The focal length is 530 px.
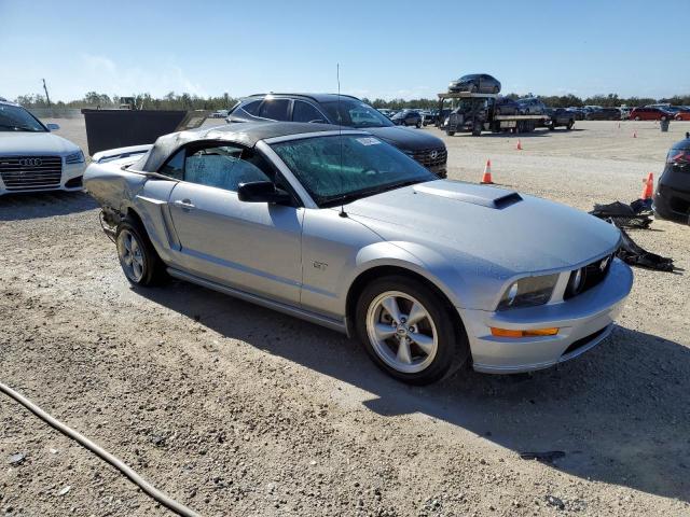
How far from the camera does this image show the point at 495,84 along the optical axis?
3112 cm

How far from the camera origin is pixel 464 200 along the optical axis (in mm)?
3674

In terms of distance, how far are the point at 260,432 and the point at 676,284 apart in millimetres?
4131

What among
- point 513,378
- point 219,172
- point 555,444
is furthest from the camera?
point 219,172

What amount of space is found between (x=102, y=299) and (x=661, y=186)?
21.9 ft

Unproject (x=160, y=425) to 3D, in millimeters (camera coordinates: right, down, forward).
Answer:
(-1036, 940, 2990)

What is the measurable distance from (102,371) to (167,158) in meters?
1.96

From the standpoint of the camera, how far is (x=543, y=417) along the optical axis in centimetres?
303

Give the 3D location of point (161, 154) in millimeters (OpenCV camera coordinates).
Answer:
(-1645, -931, 4773)

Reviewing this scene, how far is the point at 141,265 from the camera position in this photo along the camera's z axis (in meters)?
5.02

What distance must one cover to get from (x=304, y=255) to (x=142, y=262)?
215 cm

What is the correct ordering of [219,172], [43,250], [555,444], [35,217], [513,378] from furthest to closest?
[35,217]
[43,250]
[219,172]
[513,378]
[555,444]

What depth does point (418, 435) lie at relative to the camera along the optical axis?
2891 mm

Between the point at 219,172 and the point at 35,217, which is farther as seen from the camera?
the point at 35,217

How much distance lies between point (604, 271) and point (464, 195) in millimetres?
1032

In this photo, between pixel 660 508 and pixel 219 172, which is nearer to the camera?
pixel 660 508

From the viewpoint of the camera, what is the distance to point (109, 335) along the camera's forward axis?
4.13m

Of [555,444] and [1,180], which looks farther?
[1,180]

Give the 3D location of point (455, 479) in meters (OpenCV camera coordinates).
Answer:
(0.53, 1.06, 2.56)

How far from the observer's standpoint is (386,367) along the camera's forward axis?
3.40m

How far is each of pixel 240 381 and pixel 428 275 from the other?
1422 mm

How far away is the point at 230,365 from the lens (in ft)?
12.0

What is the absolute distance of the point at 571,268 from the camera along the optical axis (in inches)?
116
